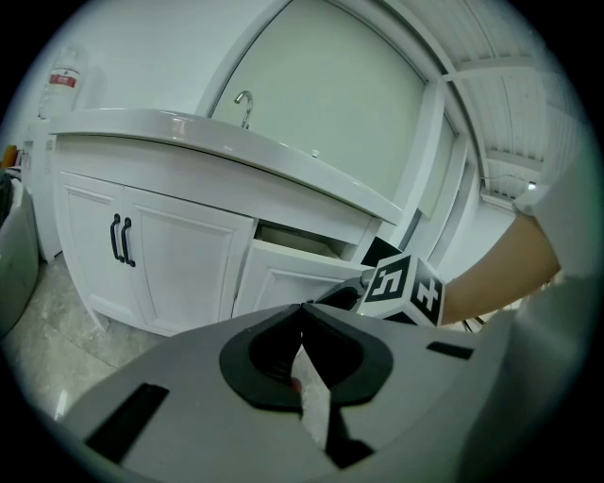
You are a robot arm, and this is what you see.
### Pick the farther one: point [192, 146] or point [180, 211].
point [180, 211]

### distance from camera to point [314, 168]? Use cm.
23.0 cm

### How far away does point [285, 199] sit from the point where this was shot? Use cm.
27.6 cm

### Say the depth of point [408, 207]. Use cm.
106.2 cm

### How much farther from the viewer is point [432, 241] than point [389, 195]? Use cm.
36.0 cm

